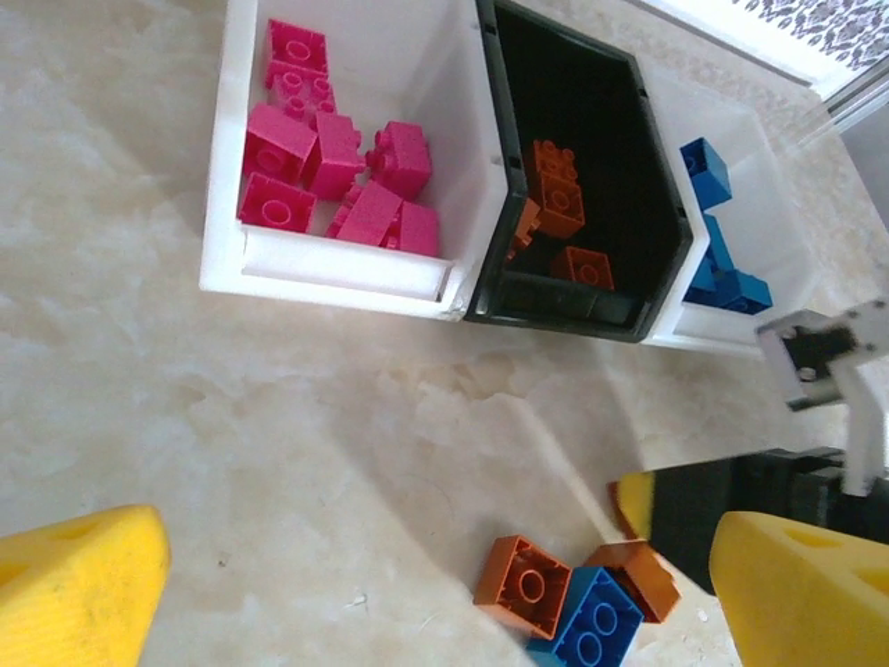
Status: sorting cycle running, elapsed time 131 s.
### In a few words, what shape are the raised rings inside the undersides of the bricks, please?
Round, like circles.

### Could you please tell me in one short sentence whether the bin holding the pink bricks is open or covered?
The bin is open.

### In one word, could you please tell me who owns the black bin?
Unknown

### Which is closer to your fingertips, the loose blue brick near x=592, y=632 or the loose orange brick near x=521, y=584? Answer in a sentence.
Comparing the loose blue brick near x=592, y=632 with the loose orange brick near x=521, y=584, the fingertips are nearer to the loose orange brick.

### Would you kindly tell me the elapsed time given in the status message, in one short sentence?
The elapsed time is 131 s.

